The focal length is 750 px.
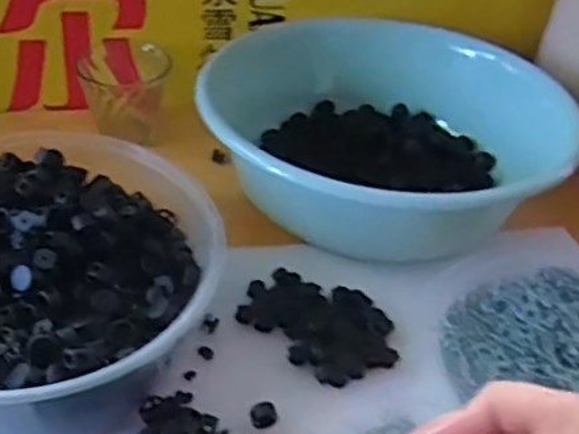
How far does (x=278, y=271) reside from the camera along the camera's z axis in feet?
1.95

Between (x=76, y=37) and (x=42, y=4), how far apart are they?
0.04 meters

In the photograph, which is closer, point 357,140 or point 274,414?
point 274,414

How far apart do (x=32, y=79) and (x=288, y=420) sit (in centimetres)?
46.3

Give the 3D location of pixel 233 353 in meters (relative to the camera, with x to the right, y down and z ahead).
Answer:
(-0.041, 0.098, 0.535)

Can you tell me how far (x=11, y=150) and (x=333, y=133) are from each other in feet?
1.03

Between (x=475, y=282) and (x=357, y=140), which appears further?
(x=357, y=140)

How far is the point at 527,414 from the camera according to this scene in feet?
1.17

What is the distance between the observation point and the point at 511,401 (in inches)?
14.16

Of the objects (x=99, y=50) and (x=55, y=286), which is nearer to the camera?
(x=55, y=286)

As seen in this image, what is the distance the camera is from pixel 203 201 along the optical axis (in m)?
0.52

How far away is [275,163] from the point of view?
0.57 m

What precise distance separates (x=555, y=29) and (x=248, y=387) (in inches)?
19.79

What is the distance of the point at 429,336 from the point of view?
55.8 centimetres

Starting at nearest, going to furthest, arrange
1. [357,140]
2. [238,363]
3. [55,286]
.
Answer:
1. [55,286]
2. [238,363]
3. [357,140]

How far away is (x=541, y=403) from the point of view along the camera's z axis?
0.35 metres

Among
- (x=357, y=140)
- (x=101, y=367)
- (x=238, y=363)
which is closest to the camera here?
(x=101, y=367)

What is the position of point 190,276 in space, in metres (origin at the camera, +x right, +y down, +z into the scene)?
(-0.067, 0.041, 0.502)

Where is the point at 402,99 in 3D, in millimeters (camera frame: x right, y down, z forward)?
(114, -120, 784)

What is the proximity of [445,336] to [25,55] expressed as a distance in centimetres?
48.9

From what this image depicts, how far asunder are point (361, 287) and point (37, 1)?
411 mm

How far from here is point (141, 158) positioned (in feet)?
1.81

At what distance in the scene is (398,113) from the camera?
2.485ft
